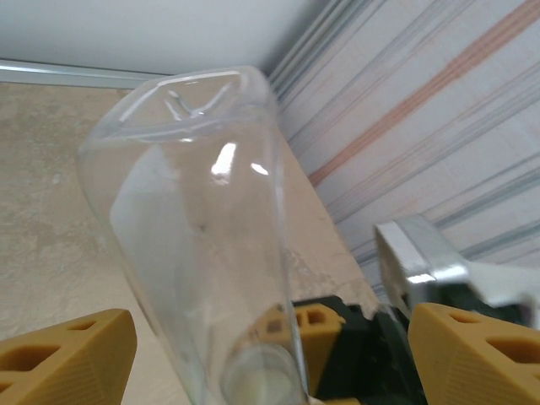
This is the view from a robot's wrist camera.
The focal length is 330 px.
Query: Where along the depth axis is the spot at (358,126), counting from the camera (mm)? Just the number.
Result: 713
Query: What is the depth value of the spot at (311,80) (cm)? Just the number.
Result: 76.6
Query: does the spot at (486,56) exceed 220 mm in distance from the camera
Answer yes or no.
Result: yes
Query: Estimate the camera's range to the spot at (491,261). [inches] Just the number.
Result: 23.3
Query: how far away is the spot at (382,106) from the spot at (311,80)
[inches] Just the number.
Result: 7.3
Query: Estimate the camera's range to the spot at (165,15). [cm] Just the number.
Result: 57.9
